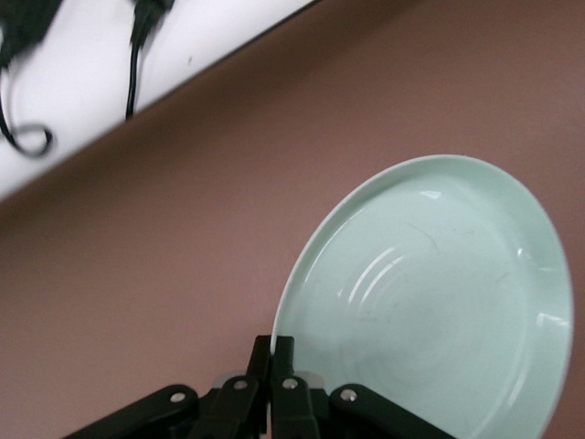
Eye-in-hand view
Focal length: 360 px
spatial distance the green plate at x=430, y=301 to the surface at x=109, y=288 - 27.4 cm
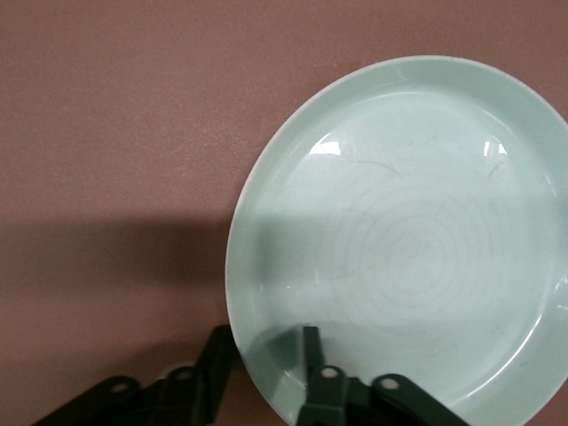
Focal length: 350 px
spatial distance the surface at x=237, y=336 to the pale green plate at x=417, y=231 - 9.6 cm
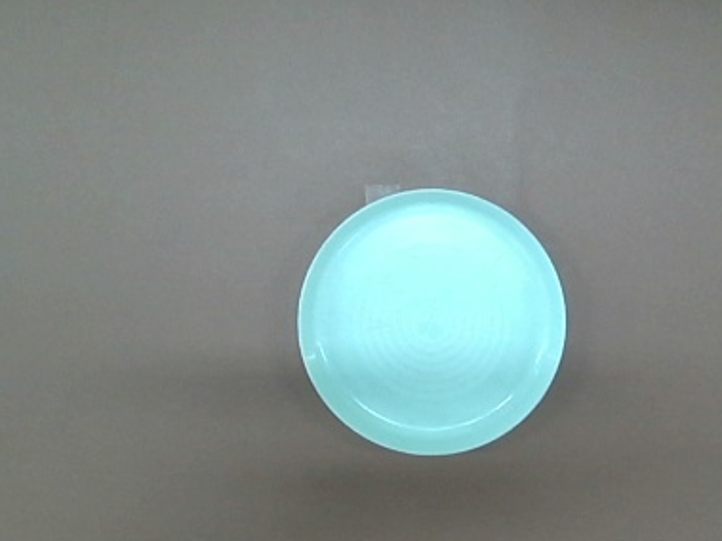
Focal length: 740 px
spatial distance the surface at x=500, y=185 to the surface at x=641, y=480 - 23.8 cm
